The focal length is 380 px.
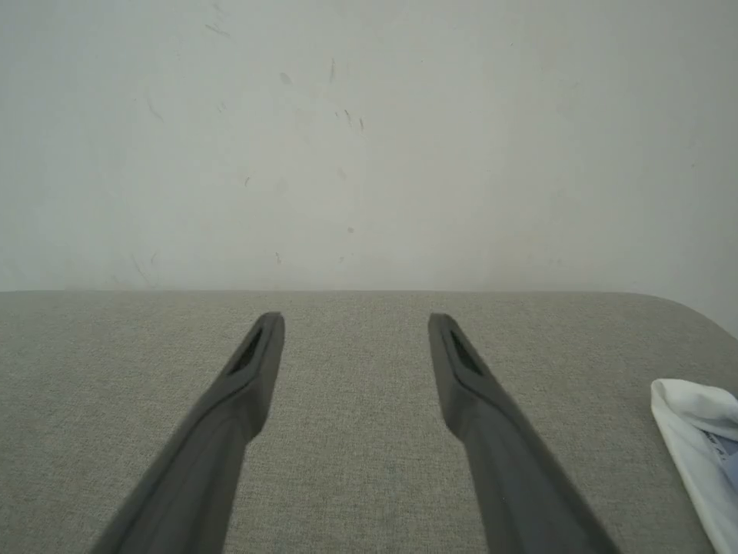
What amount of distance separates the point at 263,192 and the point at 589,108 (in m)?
0.458

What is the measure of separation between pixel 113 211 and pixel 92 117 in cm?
14.9

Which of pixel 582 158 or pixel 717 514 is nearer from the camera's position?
pixel 717 514

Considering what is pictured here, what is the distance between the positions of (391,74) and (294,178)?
0.196m

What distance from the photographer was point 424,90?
0.490 m

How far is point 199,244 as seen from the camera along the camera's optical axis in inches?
24.63

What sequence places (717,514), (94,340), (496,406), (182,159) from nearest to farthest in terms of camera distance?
1. (496,406)
2. (717,514)
3. (94,340)
4. (182,159)

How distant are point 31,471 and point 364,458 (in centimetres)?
23.1

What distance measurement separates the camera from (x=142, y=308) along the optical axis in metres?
0.453

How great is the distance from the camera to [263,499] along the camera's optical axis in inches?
9.03

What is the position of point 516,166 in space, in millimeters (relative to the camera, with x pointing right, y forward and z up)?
(202, 521, 151)

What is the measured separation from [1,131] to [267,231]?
0.461 m

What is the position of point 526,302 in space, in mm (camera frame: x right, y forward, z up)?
(181, 441, -30)

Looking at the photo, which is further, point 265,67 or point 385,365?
point 265,67

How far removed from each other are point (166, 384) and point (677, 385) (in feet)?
1.287

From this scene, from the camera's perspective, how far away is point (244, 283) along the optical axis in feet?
2.145

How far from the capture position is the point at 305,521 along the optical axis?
0.218 meters

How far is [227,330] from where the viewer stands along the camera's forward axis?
1.302 feet

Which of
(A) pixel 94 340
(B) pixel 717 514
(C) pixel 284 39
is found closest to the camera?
(B) pixel 717 514

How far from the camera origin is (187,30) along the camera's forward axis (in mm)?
485

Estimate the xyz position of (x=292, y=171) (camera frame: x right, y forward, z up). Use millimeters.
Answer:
(-113, 554, 156)

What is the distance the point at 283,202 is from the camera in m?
0.579

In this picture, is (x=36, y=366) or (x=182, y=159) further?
(x=182, y=159)
